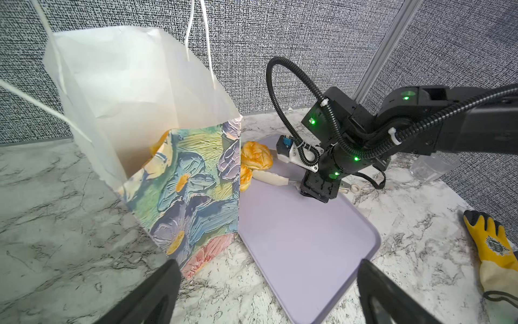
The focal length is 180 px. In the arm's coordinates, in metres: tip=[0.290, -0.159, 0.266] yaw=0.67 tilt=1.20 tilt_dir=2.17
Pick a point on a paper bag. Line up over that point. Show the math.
Paper bag: at (182, 182)
Going straight down, the gripper lands at: (235, 317)
Error right in the picture: about -0.067 m
Error up in the picture: about 0.072 m
Picture right, in the arm's axes = (cos(yaw), sin(yaw)) = (cos(0.67), sin(0.67)) = (0.784, 0.621)
Picture up, in the arm's axes = (-sin(yaw), cos(yaw)) = (-0.621, 0.784)
Move = error right * picture right + error up * picture up = -0.067 * (0.784, 0.621) + 0.072 * (-0.621, 0.784) = (-0.097, 0.015) m
New position = tip + move = (0.290, -0.159) + (-0.097, 0.015) = (0.193, -0.144) m
Distance to move = sqrt((-0.097)^2 + 0.015^2) = 0.098 m
Lined up before moving (within 0.02 m)? 0.098 >= 0.02, so no
